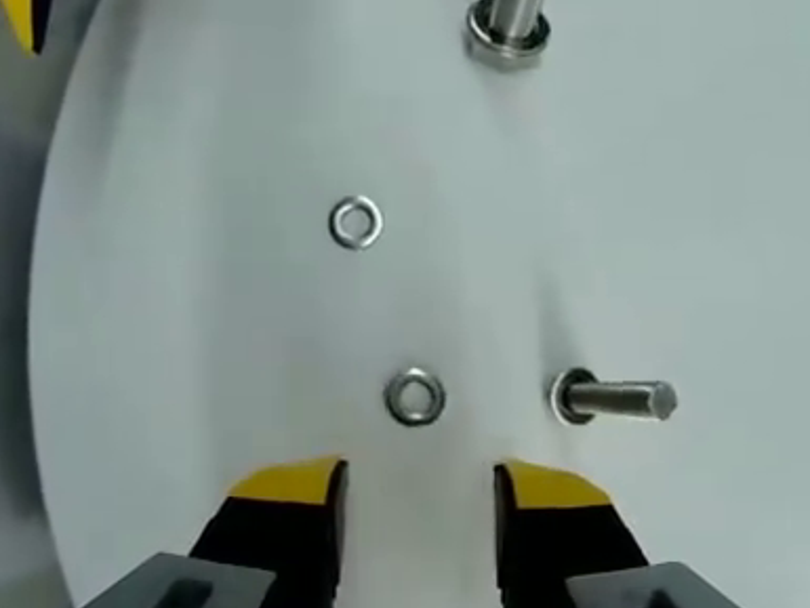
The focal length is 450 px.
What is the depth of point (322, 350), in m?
0.15
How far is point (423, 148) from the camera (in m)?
0.17
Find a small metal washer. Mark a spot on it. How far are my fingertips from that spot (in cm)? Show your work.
Where the fingertips would meet: pixel (415, 474), depth ≈ 12.5 cm
Small metal washer: pixel (352, 207), depth ≈ 16.1 cm
Ahead = object depth - fingertip depth = 16.1 - 12.5 = 3.6 cm
Right of the fingertips ≈ -2.2 cm
Down from the fingertips ≈ -8.5 cm
Total distance = sqrt(ahead^2 + right^2 + down^2) = sqrt(3.6^2 + (-2.2)^2 + (-8.5)^2) = 9.5 cm
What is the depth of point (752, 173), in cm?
17.2
